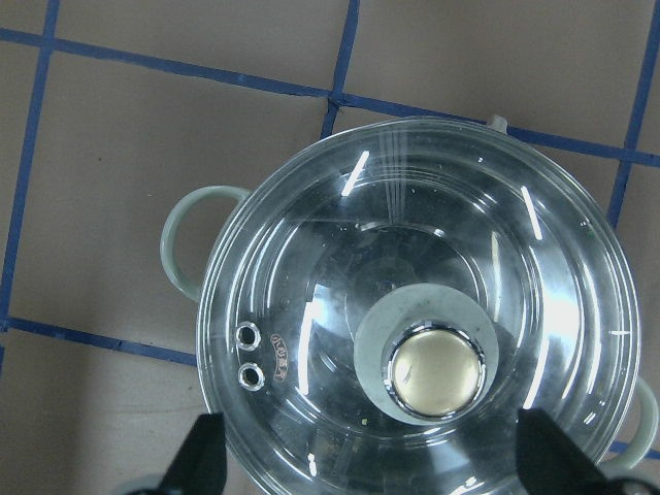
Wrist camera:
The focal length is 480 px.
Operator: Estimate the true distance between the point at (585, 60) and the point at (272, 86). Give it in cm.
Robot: 25.2
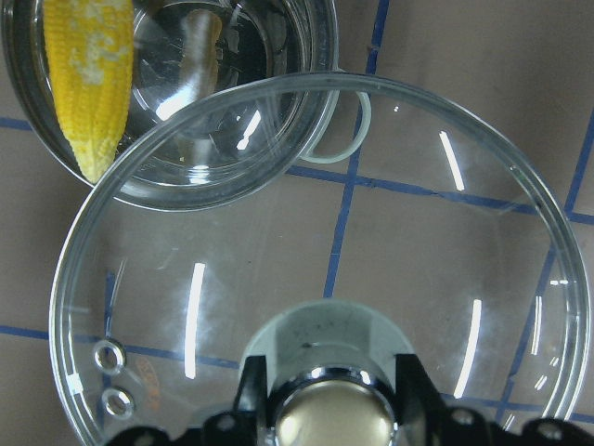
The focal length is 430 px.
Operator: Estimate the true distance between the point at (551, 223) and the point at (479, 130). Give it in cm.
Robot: 5.4
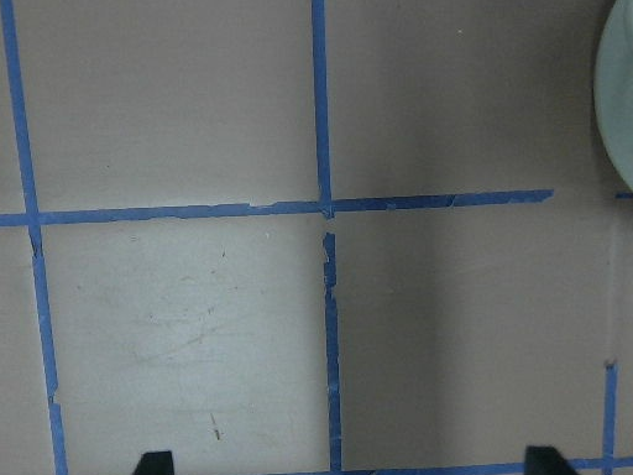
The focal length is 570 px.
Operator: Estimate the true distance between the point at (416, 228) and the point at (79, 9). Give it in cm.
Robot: 31.5
